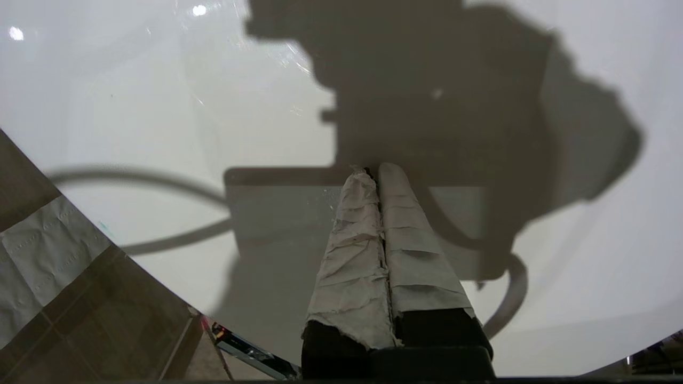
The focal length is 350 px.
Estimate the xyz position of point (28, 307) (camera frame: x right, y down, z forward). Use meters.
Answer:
(-0.323, 0.116, 0.354)

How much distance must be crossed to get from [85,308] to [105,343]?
78mm

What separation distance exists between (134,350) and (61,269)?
32.6 cm

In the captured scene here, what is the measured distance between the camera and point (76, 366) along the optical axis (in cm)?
51.5

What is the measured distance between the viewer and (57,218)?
1.267 ft

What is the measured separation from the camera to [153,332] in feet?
2.27

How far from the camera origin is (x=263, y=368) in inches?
31.28

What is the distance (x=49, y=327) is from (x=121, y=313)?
141mm

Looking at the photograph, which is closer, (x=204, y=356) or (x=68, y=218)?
(x=68, y=218)

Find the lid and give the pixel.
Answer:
[160,106]

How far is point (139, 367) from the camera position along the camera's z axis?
0.64 m

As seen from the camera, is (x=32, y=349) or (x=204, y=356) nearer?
(x=32, y=349)

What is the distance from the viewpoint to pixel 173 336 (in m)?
0.76

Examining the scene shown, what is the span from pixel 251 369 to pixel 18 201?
0.63 meters

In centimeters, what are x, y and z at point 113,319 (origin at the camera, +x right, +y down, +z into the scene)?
(-39.4, 21.4, 59.3)

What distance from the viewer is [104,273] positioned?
584 millimetres

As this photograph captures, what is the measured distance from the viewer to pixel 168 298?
0.76m
